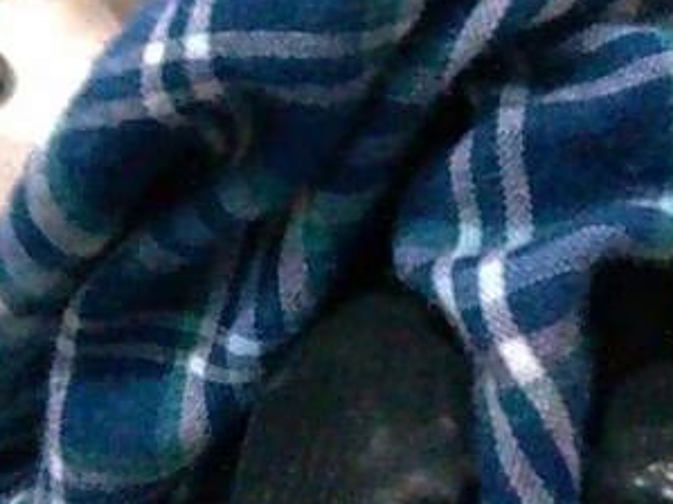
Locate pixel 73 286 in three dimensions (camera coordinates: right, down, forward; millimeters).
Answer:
(-23, 3, 84)

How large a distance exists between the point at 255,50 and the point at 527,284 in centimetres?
2.6

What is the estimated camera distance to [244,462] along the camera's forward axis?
64 mm

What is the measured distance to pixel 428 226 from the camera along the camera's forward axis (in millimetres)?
71

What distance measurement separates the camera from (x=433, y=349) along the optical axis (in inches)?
2.56

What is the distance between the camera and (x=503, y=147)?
0.067 m

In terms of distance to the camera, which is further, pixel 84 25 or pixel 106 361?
pixel 84 25

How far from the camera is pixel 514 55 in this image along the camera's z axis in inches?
2.73

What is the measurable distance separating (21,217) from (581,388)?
0.162 feet

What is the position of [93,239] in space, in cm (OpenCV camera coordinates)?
(-2.1, -0.1, 8.0)

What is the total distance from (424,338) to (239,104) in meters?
0.022

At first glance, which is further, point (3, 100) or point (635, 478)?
point (3, 100)

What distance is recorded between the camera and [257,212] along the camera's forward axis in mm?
76

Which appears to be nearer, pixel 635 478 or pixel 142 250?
pixel 635 478

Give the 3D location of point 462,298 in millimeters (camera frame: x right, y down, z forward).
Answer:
(9, 3, 65)

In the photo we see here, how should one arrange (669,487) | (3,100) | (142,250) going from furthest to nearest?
(3,100)
(142,250)
(669,487)

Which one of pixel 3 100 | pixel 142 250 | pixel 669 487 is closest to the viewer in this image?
pixel 669 487

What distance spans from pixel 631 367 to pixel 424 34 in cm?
2.9

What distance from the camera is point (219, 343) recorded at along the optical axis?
8.0 cm

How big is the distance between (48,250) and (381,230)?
0.095ft

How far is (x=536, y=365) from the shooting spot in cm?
6.3

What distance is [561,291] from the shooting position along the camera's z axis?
63 millimetres
